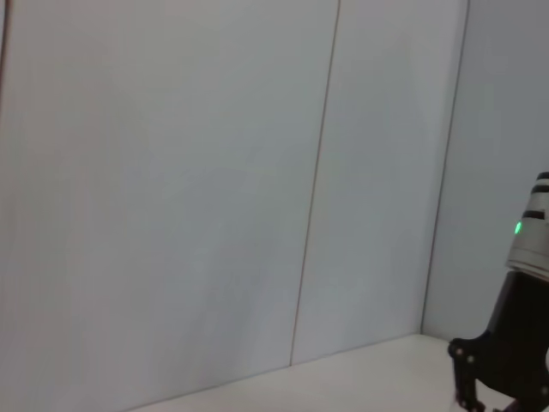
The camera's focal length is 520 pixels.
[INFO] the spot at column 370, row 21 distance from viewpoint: 0.72 m
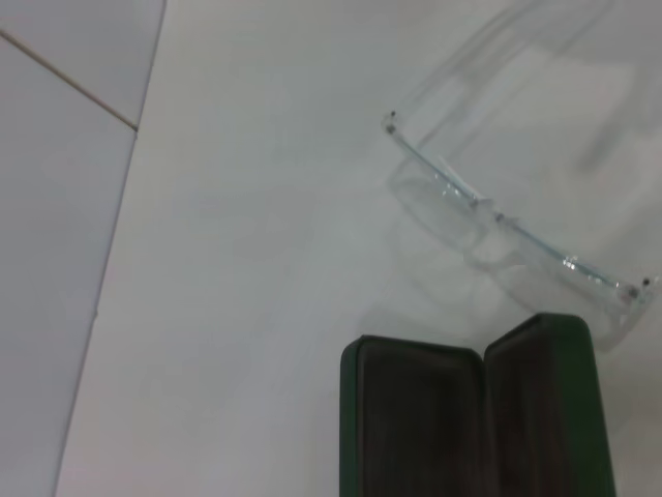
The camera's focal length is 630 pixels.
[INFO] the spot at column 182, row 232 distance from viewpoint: 0.40 m
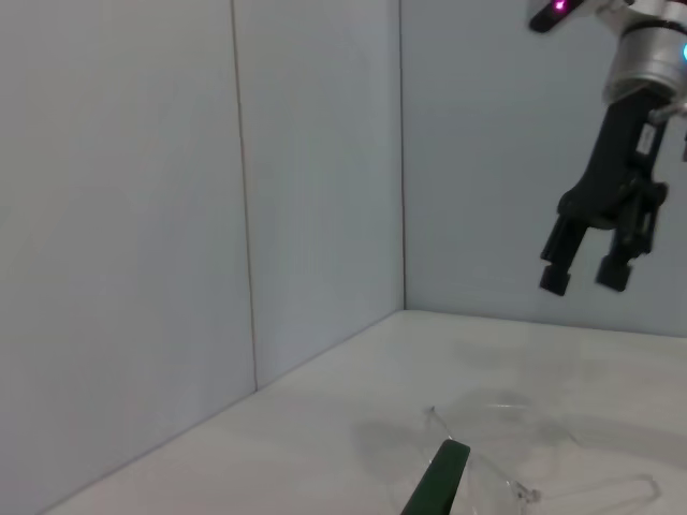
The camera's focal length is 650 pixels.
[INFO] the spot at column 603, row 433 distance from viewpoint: 0.57 m
